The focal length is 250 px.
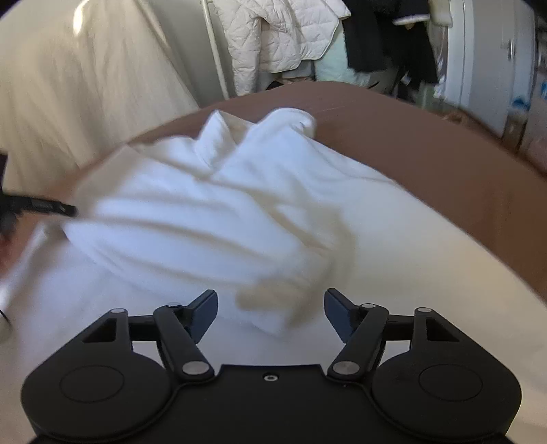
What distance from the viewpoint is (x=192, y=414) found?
4.2cm

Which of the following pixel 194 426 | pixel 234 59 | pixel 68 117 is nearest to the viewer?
pixel 194 426

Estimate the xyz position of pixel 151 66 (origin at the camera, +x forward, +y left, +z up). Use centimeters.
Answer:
(64.1, 38.0, 57.3)

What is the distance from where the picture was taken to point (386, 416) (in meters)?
0.04

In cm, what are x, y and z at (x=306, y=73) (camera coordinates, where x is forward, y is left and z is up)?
(99.9, -18.5, 76.9)

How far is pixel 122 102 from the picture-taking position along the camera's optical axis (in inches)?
26.10

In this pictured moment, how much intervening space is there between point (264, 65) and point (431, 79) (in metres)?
1.08

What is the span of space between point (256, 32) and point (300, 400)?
107.9 cm

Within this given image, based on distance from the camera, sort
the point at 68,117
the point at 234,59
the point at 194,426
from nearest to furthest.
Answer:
the point at 194,426 → the point at 68,117 → the point at 234,59

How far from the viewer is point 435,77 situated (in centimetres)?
108.0

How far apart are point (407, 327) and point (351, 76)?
1.18 m

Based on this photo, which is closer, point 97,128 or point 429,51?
point 97,128

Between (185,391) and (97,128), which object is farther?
(97,128)

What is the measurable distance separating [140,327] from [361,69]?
3.924ft

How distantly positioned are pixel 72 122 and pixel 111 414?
3.035 feet

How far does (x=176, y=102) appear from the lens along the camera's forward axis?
0.74 meters

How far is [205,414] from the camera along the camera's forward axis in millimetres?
43

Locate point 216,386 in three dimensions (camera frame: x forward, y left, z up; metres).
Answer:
(0.052, 0.012, -0.034)

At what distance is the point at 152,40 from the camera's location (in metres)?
0.59

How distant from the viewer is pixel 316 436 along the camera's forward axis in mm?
37

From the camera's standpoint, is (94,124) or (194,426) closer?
(194,426)

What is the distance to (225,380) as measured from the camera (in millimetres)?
54
